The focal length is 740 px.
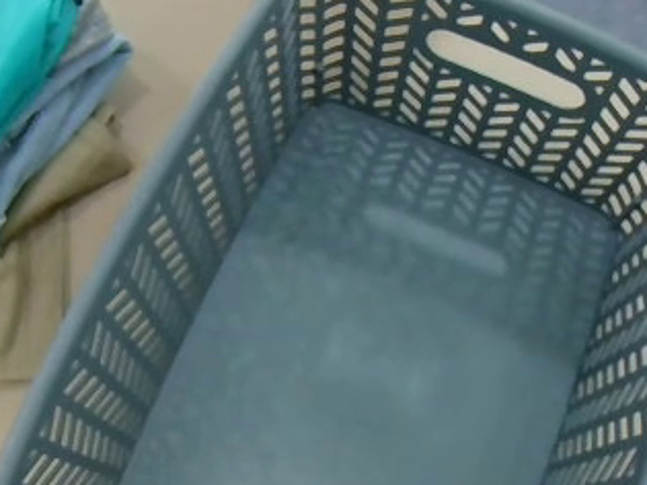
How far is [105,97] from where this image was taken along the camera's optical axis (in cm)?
46.0

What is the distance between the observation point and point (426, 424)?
378mm

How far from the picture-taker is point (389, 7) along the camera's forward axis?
14.43 inches

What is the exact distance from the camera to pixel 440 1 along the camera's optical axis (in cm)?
34.9

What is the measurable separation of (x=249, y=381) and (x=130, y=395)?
6.9 cm

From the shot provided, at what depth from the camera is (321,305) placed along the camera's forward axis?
404mm

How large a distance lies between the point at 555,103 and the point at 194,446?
261mm

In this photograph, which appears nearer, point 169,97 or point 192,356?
point 192,356

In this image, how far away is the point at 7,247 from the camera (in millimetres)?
398

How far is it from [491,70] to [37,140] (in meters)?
0.28

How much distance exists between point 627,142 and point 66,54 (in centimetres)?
29.5

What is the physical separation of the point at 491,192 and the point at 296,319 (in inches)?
5.44

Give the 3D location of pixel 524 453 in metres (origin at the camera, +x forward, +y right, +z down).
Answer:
(0.372, 0.106, 0.111)

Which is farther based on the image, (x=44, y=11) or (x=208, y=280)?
(x=208, y=280)

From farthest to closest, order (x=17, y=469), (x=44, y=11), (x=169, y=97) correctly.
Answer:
(x=169, y=97), (x=44, y=11), (x=17, y=469)

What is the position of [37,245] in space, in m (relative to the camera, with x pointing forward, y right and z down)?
(0.409, -0.165, -0.002)

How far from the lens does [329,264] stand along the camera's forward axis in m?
0.41

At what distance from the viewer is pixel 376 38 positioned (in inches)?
15.37

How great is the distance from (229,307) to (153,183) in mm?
125

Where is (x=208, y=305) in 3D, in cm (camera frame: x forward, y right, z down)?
(40.4, -6.3, 3.3)

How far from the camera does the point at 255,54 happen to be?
1.101ft

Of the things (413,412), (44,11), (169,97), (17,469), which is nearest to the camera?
(17,469)

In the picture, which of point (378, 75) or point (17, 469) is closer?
point (17, 469)
